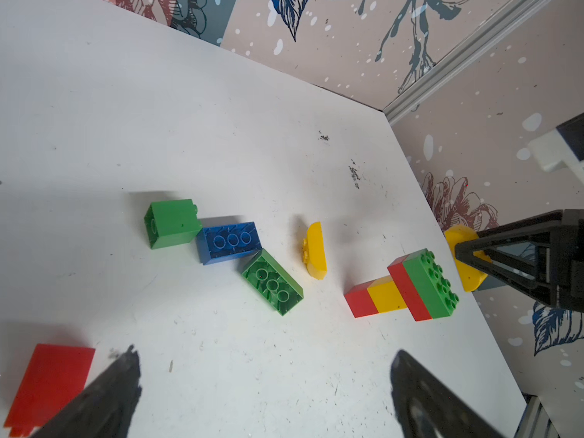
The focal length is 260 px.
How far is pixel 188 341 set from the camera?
0.220 metres

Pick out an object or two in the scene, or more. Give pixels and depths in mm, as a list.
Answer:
- red brick (50, 384): 136 mm
- green cube (171, 224): 219 mm
- blue brick (229, 241): 273 mm
- long green brick (271, 281): 280 mm

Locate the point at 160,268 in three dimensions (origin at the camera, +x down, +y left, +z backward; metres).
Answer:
(0.043, 0.123, -0.228)

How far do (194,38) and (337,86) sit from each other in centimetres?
38.2

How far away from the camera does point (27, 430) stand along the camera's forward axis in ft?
0.427

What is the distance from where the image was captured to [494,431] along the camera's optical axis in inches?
2.69

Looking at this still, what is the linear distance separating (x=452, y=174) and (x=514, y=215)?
154 millimetres

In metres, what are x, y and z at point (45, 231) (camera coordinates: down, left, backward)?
(0.009, 0.194, -0.183)

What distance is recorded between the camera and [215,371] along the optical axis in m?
0.226

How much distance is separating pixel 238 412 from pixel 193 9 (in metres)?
0.503

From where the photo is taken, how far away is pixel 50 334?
0.164 m

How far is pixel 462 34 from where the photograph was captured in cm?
65.6

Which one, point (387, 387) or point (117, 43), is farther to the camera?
point (387, 387)

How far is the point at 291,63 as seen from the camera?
546 mm

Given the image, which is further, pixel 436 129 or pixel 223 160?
pixel 436 129

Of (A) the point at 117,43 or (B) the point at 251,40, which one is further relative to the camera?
(B) the point at 251,40

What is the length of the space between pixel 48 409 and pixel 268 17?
540 mm

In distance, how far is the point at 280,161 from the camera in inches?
15.80
